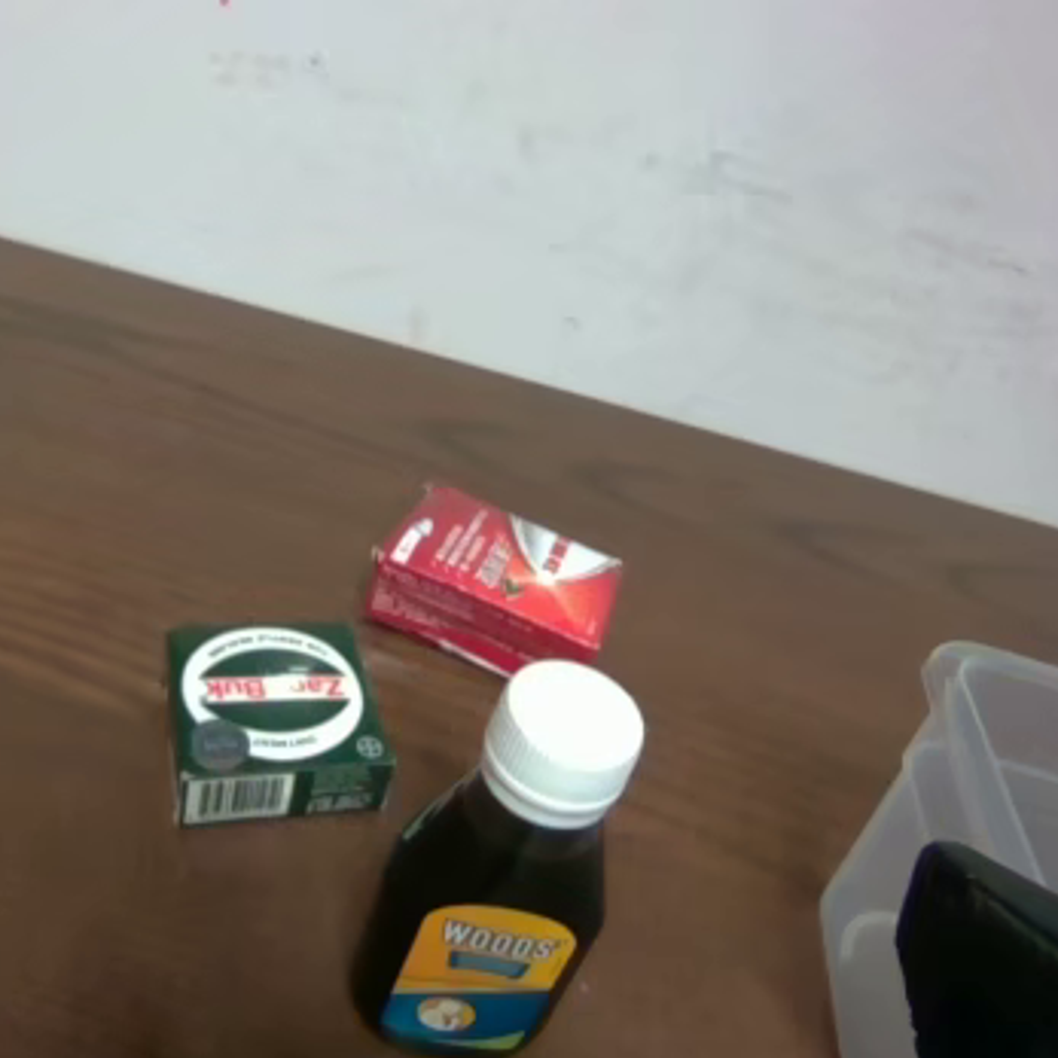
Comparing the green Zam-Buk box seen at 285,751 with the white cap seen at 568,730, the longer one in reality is the green Zam-Buk box.
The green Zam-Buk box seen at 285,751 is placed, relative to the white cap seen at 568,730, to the left in this shot.
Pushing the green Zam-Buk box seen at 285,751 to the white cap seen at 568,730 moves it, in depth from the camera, closer
